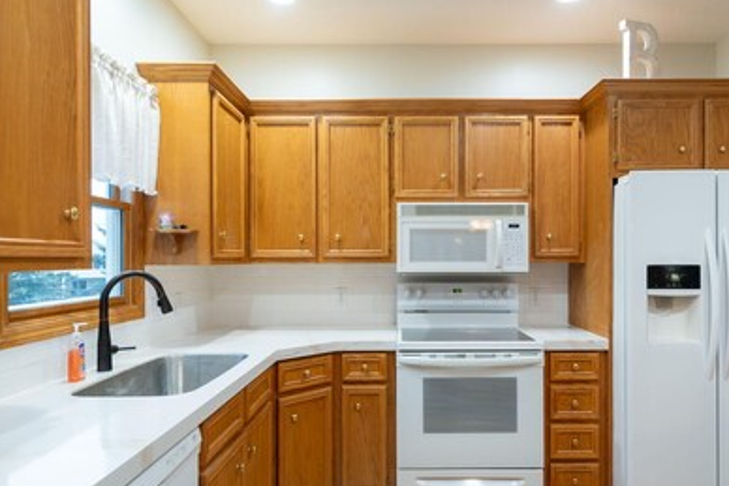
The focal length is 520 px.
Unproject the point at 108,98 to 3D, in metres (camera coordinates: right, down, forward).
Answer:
(-1.01, -0.57, 2.18)

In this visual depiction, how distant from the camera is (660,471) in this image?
240 centimetres

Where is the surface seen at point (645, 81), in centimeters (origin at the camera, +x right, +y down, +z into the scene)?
(151, -85, 270)

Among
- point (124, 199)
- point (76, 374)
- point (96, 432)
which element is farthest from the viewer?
point (124, 199)

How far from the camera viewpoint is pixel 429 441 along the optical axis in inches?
106

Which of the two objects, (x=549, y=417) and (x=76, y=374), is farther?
(x=549, y=417)

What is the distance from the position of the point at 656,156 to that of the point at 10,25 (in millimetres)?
2772

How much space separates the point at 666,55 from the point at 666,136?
965 mm

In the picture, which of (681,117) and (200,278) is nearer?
(681,117)

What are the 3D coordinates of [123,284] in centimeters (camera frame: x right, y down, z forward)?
(-111, 20, 248)

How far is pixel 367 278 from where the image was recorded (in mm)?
3423

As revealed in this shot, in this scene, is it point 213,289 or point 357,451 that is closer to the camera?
point 357,451

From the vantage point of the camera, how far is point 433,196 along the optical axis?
3138 mm

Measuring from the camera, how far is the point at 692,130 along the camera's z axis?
8.83 ft

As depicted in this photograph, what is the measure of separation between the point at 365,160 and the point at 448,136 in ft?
1.72

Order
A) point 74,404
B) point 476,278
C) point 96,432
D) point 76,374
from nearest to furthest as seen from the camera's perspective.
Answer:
point 96,432
point 74,404
point 76,374
point 476,278

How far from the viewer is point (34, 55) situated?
133 cm

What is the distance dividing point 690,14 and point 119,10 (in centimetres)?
301

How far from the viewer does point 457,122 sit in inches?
124

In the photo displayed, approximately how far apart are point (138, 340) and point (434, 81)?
234 centimetres

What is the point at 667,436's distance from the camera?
2.40 meters

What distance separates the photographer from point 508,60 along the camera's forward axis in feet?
11.1

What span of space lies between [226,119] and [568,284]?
2.33 metres
